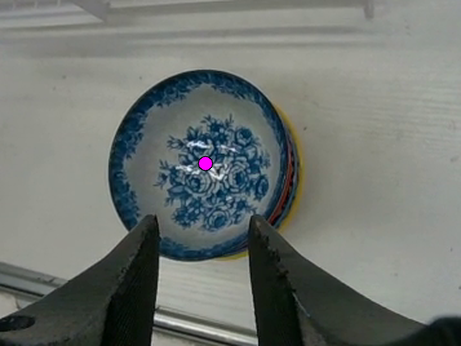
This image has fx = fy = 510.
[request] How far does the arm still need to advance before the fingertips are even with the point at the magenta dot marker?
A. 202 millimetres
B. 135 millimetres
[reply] B.
